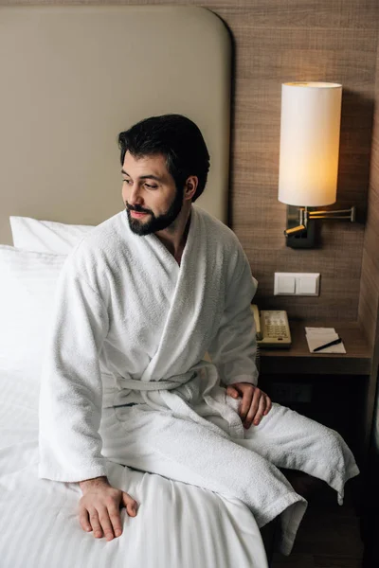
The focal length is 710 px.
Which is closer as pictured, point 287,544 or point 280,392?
point 287,544

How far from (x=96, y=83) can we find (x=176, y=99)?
0.27m

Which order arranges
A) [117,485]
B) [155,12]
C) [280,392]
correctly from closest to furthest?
1. [117,485]
2. [155,12]
3. [280,392]

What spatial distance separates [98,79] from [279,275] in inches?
36.0

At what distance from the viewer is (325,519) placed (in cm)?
237

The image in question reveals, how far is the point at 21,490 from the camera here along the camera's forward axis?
162cm

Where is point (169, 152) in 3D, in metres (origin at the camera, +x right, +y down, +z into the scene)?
(-0.05, -0.31, 1.68)

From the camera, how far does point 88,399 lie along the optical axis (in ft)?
5.56

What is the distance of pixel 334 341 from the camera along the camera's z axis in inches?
93.3

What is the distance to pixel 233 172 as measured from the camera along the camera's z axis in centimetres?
242

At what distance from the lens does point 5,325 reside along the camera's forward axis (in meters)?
2.16

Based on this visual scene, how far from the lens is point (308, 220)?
2414 mm

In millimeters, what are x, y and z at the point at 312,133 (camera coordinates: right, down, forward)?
(378, -466, 2180)

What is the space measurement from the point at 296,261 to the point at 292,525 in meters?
1.04

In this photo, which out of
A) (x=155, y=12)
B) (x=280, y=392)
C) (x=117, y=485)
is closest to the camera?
(x=117, y=485)

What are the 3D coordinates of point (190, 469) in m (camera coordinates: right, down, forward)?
(0.00, 0.44, 1.68)

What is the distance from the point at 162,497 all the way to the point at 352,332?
114cm

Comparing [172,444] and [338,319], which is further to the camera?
[338,319]

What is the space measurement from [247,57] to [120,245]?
0.91m

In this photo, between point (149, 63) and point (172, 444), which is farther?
point (149, 63)

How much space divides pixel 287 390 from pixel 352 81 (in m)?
1.14

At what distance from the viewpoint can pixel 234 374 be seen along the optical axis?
79.6 inches

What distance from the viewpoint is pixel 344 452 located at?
6.17ft
